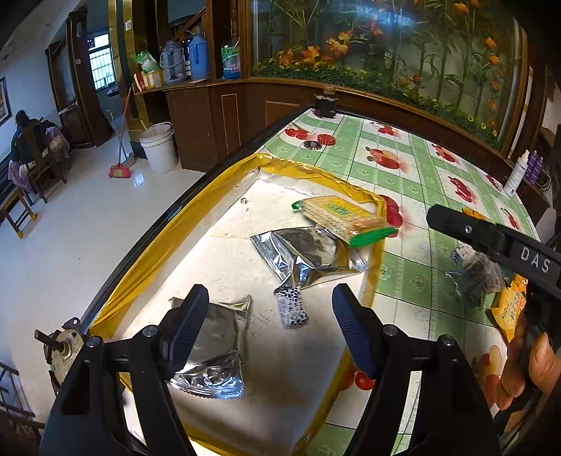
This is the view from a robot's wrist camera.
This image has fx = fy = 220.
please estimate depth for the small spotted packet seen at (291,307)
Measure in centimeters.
approximately 17.2 centimeters
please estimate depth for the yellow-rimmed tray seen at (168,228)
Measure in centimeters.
approximately 19.1 centimeters
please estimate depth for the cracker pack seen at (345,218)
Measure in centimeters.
approximately 19.4 centimeters
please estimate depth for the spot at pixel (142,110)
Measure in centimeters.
approximately 149.4 centimeters
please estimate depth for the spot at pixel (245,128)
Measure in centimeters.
approximately 141.3 centimeters
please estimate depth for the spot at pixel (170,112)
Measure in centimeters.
approximately 133.4 centimeters
